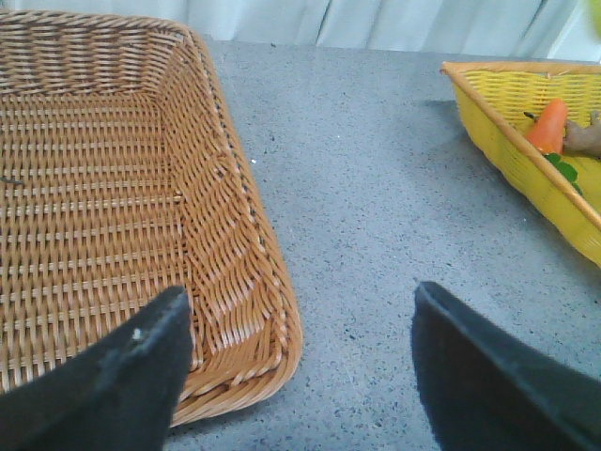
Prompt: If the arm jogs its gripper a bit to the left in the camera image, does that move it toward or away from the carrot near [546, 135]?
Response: Away from

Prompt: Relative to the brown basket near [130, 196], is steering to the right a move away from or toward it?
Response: Away from

